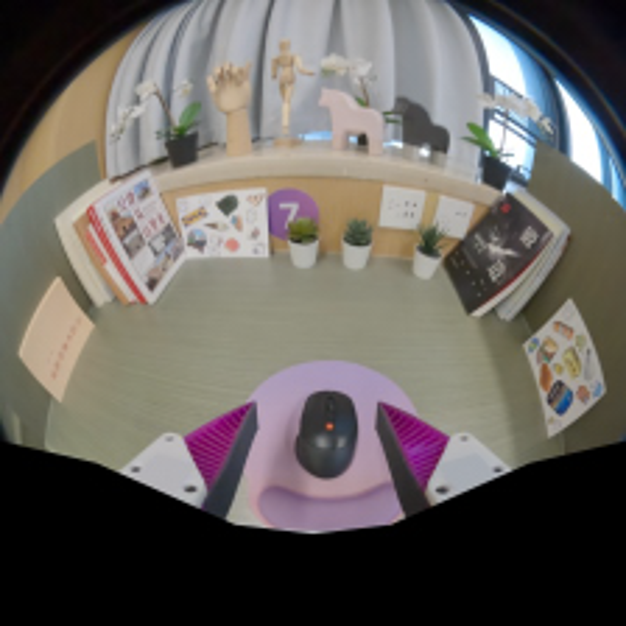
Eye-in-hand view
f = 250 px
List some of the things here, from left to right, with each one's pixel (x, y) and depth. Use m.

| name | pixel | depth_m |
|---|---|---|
| book | [132, 224] | 0.350 |
| small potted succulent | [180, 138] | 0.371 |
| sticker sheet | [230, 222] | 0.469 |
| purple round sign | [286, 205] | 0.452 |
| small potted succulent | [303, 236] | 0.451 |
| black computer mouse | [325, 440] | 0.224 |
| pink horse figurine | [347, 118] | 0.378 |
| small potted succulent | [356, 241] | 0.452 |
| small potted succulent | [428, 250] | 0.445 |
| book | [498, 252] | 0.357 |

